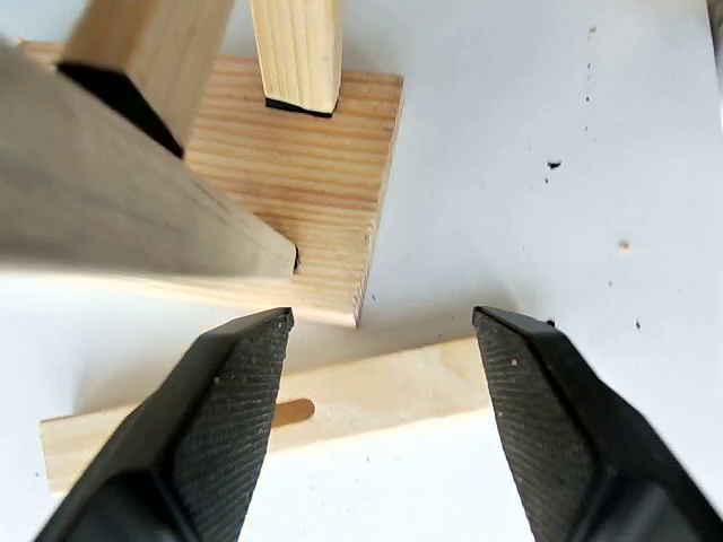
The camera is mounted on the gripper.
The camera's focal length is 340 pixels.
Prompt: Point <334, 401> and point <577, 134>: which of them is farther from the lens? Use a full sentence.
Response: For point <334, 401> versus point <577, 134>, the deeper object is point <577, 134>.

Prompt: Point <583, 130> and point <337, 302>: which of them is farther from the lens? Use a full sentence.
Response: For point <583, 130> versus point <337, 302>, the deeper object is point <583, 130>.

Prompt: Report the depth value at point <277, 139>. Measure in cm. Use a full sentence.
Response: The distance from the camera to point <277, 139> is 17.8 centimetres.

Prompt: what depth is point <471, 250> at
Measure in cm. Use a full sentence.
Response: Point <471, 250> appears at a camera distance of 18.6 centimetres.

